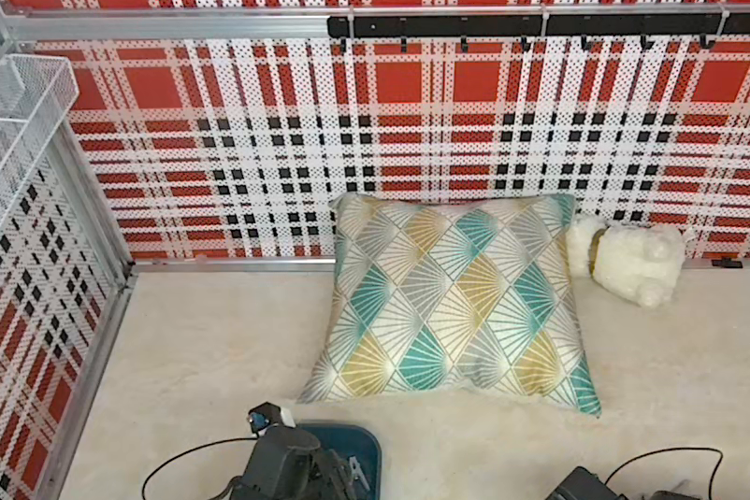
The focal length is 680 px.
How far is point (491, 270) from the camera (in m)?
0.995
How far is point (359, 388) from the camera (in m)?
0.956
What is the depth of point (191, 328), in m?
1.156
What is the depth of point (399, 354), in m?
0.947
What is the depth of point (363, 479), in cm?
94.9
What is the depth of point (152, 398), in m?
1.067
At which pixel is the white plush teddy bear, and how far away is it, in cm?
(625, 265), 112.9 cm
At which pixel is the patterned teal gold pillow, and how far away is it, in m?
(430, 298), 0.964 m
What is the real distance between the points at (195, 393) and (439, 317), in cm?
41.6
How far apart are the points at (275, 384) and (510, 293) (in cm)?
39.8
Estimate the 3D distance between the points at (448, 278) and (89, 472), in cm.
58.5
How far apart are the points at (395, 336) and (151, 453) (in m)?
0.402
